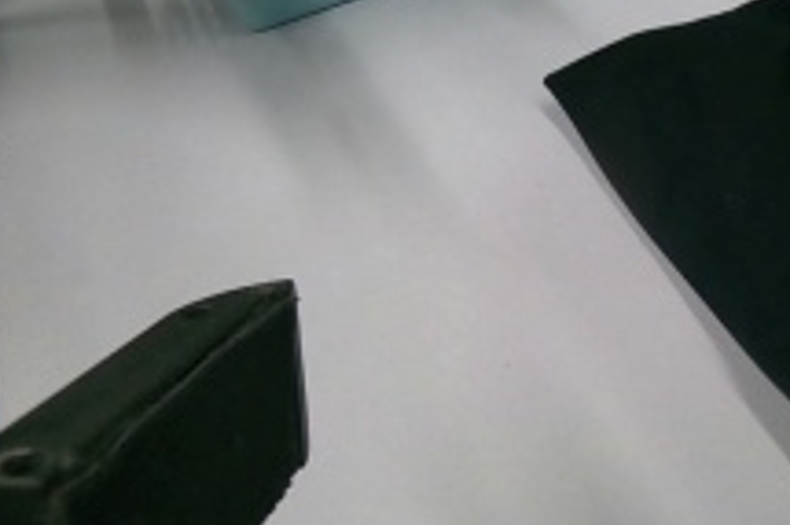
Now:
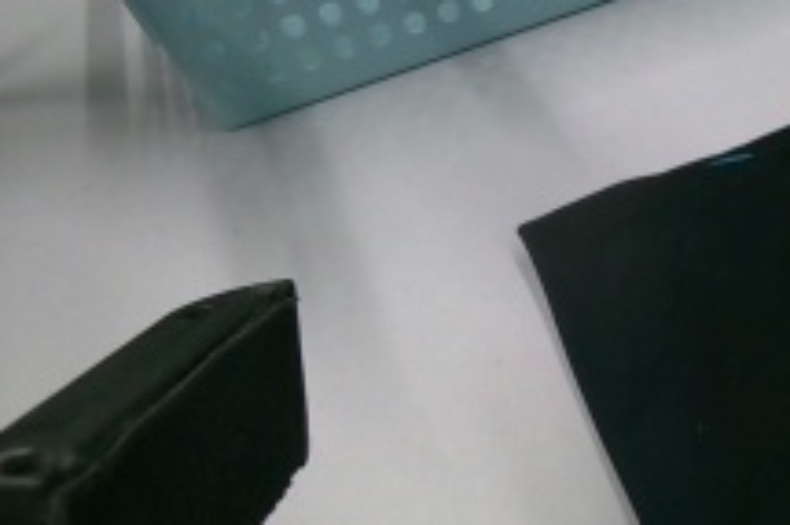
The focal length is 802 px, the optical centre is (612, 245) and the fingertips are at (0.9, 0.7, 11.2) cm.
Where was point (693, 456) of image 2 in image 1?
[722, 222]
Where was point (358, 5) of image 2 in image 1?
out of view
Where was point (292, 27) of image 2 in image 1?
out of view
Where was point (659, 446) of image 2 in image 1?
[691, 220]
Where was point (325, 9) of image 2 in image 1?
out of view
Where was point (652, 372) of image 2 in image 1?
[678, 170]
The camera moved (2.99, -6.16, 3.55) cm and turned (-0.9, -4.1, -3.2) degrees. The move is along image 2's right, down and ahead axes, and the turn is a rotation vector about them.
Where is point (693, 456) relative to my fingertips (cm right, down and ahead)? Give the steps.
Same point in image 1: (722, 222)
Lens distortion: small
With the camera's turn undone = (722, 222) rotated by (0.9, 4.1, 3.2) degrees = (783, 217)
Parallax in y = 217 - 456 = -239 px
Pixels from centre = 217 - 245 = -28 px
Depth = (focal length * move down - pixels from centre * move ahead) / parallax = (802 * (-6.16) - (-28) * 3.55) / (-239) = (-4940.32 - (-99.4)) / (-239) = -4840.92 / (-239) = 20.3 cm
Right of the camera = (x - centre x) * depth / focal length = (693 - 612) * 20.3 / 802 = 2.1 cm
Down from the camera = (y - centre y) * depth / focal length = (456 - 245) * 20.3 / 802 = 5.3 cm
Offset = (right, down, depth) - fingertips = (2.1, 5.3, 20.3) - (0.9, 0.7, 11.2) = (1.2, 4.6, 9.1) cm
Between the fingers? no
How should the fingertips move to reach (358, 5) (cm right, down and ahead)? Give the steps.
Same point in image 1: out of view, so can't triangulate
Depth by eye ≈ 31.5 cm
Right of the camera = (x - centre x) * depth / focal length = (358 - 612) * 31.5 / 802 = -10.0 cm
Down from the camera = (y - centre y) * depth / focal length = (5 - 245) * 31.5 / 802 = -9.4 cm
Offset = (right, down, depth) - fingertips = (-10.0, -9.4, 31.5) - (0.9, 0.7, 11.2) = (-10.9, -10.1, 20.3) cm
Between the fingers? no
